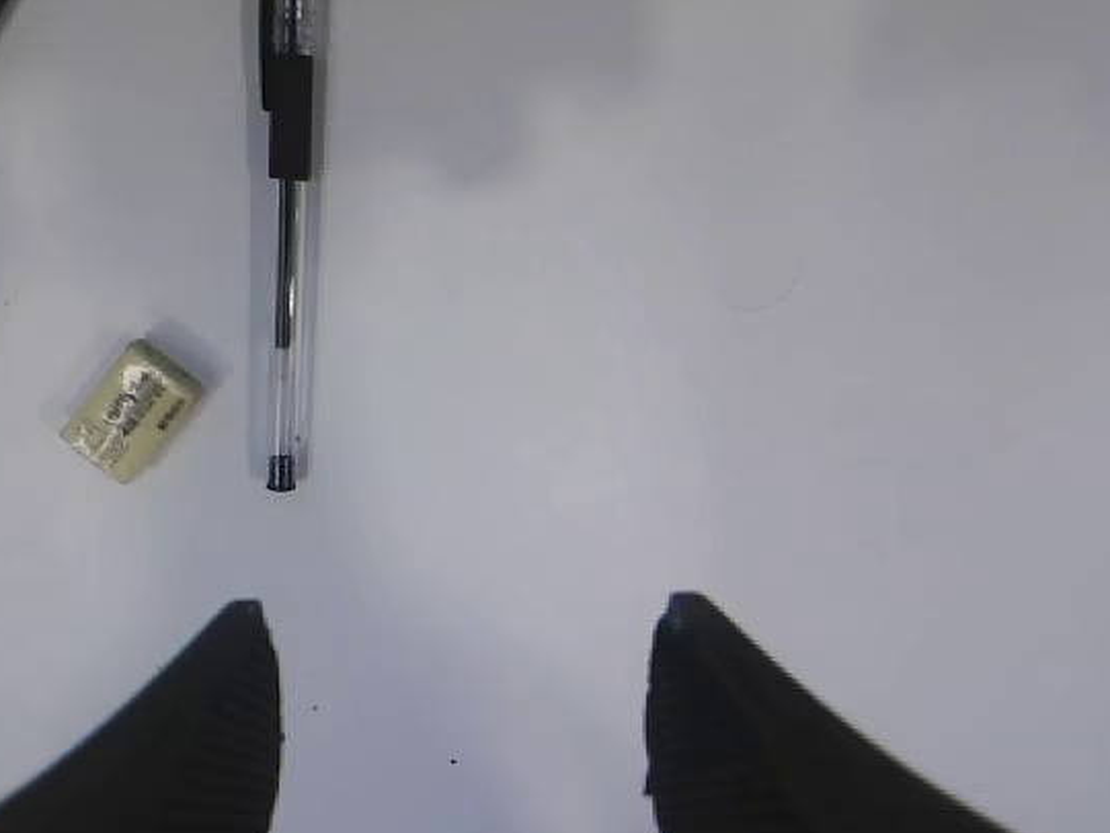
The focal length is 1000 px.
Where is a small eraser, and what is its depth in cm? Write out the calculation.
Pixel: (128, 421)
Opposite edges: (95, 465), (173, 362)
Size in the image = √((173 - 95)² + (465 - 362)²) = 129 px
Physical size ≈ 3.4 cm
Depth = focal length × physical size / size in the image = 1000 × 3.4 / 129 = 26.4 cm
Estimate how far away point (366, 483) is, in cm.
27.9
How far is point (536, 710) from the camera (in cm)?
29.5
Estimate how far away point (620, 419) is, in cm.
27.3
